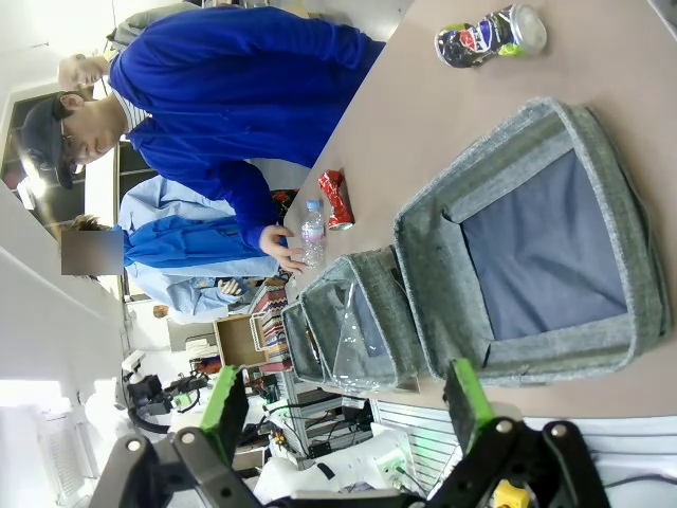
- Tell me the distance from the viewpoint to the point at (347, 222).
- 0.79 metres
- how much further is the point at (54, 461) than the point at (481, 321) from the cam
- 1.45 metres
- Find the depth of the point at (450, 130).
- 0.48 metres
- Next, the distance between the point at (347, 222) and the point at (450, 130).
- 0.35 metres
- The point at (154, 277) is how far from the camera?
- 1.35 metres
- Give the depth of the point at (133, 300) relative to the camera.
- 5.31 metres
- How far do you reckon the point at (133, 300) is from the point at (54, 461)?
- 3.67 metres
